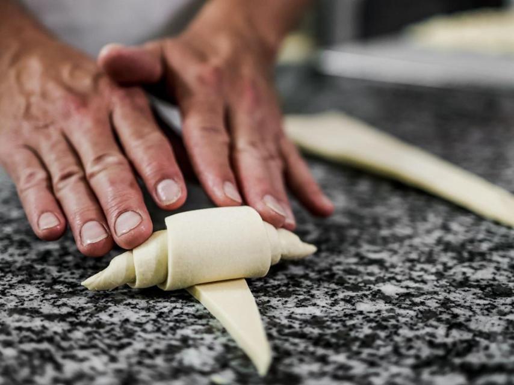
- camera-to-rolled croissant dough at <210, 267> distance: 0.428 m.
